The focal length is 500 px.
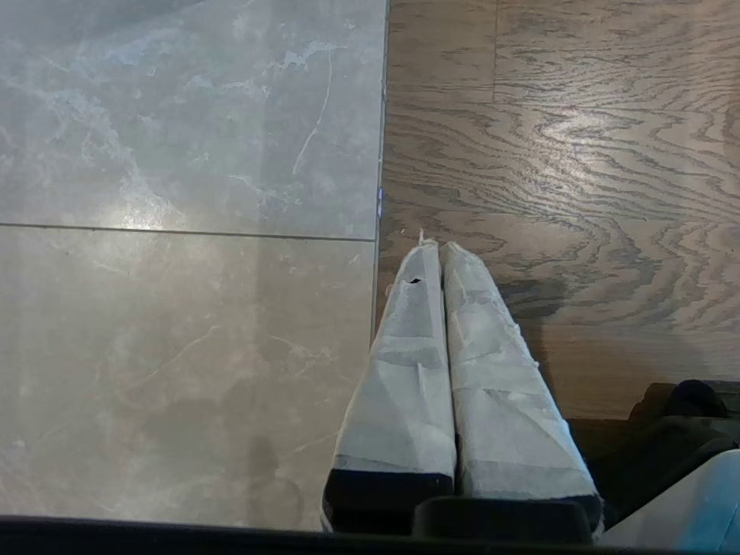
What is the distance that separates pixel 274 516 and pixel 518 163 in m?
0.517

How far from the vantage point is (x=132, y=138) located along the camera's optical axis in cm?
61.3

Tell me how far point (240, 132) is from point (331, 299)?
227 mm

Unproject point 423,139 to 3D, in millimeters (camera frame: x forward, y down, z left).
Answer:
(585, -162, -66)

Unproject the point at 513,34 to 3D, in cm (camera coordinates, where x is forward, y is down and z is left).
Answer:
(57.3, -28.5, -17.0)

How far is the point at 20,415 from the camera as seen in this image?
0.639 meters

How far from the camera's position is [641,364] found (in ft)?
1.873

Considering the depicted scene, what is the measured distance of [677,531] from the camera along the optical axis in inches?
12.99

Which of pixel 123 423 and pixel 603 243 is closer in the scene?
pixel 603 243

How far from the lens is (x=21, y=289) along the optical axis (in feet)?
2.074

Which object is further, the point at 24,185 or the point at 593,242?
the point at 24,185

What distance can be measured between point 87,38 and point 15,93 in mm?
112

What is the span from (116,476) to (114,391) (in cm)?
10.7

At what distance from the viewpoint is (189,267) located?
611 millimetres

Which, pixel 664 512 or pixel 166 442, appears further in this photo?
pixel 166 442

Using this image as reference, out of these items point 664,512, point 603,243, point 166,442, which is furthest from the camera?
point 166,442

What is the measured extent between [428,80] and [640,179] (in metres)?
0.276

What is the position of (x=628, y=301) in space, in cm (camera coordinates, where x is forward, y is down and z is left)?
(57.0, 2.9, -30.9)

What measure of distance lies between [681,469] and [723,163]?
40.0 cm

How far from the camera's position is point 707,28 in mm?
554

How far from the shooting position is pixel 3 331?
0.637 metres

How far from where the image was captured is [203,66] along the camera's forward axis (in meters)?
0.603

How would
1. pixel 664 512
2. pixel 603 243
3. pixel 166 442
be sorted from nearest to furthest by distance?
1. pixel 664 512
2. pixel 603 243
3. pixel 166 442
